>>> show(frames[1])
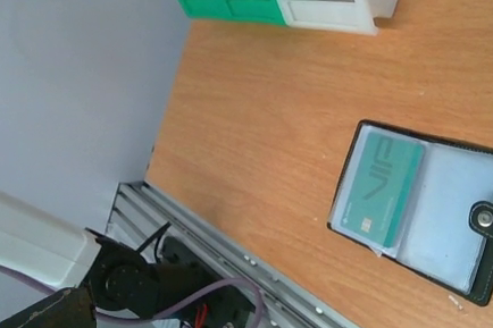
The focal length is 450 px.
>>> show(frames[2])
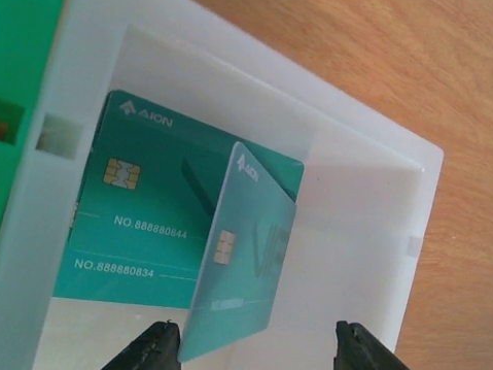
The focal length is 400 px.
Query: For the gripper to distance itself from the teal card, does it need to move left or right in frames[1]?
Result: left
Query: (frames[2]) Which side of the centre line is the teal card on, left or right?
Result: left
